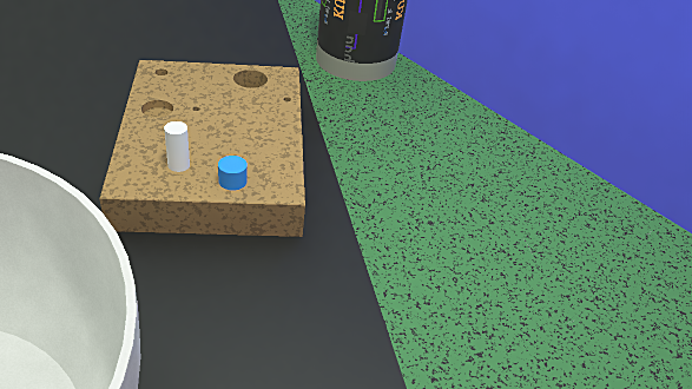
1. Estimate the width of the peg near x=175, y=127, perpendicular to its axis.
1.2 centimetres.
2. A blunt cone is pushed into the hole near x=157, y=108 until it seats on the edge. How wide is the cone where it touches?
2.0 centimetres.
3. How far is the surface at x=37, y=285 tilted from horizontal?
65 degrees.
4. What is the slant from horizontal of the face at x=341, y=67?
90 degrees.
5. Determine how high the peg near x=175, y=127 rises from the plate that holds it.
2.6 centimetres.
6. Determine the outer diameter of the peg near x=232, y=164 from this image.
1.6 centimetres.
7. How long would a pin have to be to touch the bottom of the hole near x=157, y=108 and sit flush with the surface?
0.6 centimetres.
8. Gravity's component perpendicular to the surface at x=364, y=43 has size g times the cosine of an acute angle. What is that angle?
90 degrees.
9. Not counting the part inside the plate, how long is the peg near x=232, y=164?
1.2 centimetres.
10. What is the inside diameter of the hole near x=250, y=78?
2.3 centimetres.
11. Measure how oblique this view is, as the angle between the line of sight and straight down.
50 degrees.
